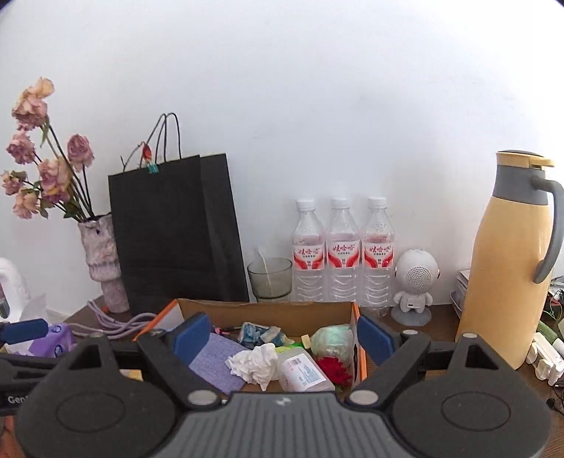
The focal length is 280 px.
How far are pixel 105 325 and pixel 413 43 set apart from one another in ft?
2.859

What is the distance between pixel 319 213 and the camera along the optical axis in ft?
1.661

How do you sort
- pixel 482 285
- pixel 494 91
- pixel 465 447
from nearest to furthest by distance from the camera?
pixel 465 447, pixel 482 285, pixel 494 91

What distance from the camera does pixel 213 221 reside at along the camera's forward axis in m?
0.456

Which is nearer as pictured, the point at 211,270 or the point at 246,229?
the point at 211,270

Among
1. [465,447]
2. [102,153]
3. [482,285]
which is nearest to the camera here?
[465,447]

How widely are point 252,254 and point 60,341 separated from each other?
1.432 feet

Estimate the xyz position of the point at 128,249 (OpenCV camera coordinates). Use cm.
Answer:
(-31.8, 3.6, 50.6)

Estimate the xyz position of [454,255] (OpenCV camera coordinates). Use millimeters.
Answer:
(345, 46, 470)

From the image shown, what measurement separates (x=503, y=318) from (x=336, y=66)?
0.493 meters

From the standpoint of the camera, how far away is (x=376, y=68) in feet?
1.386

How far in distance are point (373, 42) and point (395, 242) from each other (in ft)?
1.282

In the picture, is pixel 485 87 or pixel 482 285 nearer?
pixel 482 285

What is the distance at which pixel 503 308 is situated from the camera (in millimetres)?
265

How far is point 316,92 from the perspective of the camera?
0.459 metres

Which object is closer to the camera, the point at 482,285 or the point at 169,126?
the point at 482,285

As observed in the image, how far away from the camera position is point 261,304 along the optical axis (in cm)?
44.9

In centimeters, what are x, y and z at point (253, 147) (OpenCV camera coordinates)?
(-5.4, -15.7, 51.0)

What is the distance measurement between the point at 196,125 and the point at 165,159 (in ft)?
0.327

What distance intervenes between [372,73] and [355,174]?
19.8 centimetres

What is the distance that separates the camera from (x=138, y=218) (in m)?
0.485

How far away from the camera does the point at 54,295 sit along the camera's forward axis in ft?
2.655

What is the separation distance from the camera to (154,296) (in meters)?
0.515
